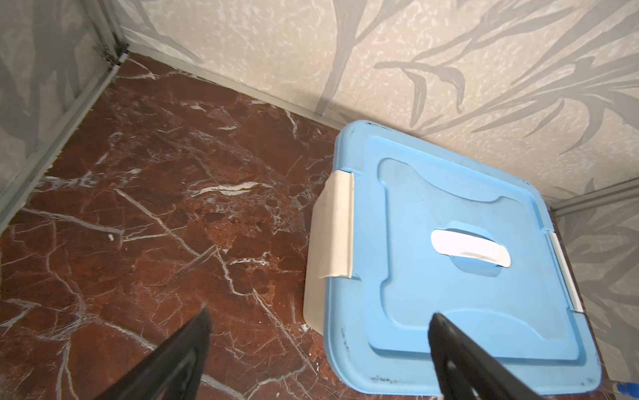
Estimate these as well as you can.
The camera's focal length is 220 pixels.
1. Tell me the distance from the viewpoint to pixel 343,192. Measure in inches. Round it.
Maybe 8 in.
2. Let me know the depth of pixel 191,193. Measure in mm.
Estimated at 339 mm.
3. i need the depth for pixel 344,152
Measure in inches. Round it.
Maybe 9 in.
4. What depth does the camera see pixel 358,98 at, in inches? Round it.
18 in or so.
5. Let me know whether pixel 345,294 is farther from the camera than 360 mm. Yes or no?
No
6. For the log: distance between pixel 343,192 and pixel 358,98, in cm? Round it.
Estimated: 32 cm.
